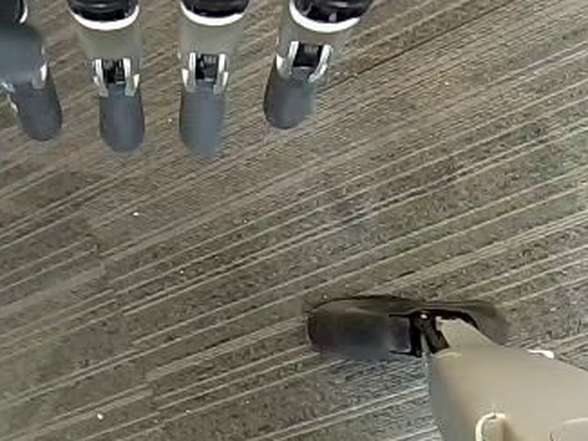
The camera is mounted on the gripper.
(1) Tell me the distance between the camera and point (142, 416).
Solution: 621 mm
(2) Would you say point (308, 214) lies more than 300 mm from where the camera is? Write 1 for yes and 0 for no.
Solution: 1
(3) Depth to point (105, 329), please.
Solution: 616 mm
(4) Give me the range from the camera to point (301, 394).
Solution: 621 mm
(5) From the camera's point of view, is point (96, 6) or point (570, 409) farther away?
Solution: point (570, 409)
(6) Compute the depth of point (294, 149) in camera coordinates.
Solution: 607 mm
